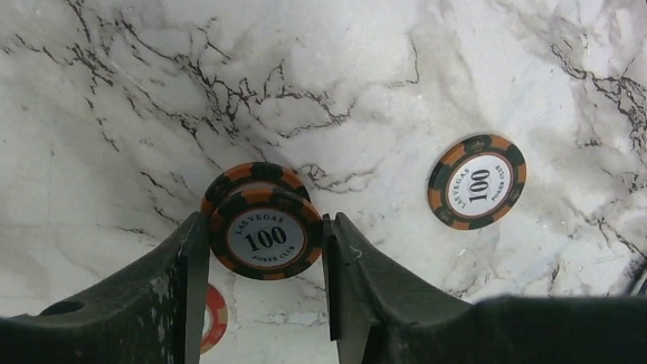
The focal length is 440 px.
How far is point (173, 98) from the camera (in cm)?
13.8
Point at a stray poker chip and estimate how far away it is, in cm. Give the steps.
Location: (476, 182)
Edge pixels: (439, 219), (514, 144)
Apparent size = sqrt((514 - 439)**2 + (219 - 144)**2) = 106 px
Real size ~ 4.0 cm
Distance from the camera = focal length * real size / apparent size = 440 * 4.0 / 106 = 16.6 cm
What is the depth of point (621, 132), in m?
0.17
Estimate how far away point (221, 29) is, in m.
0.13
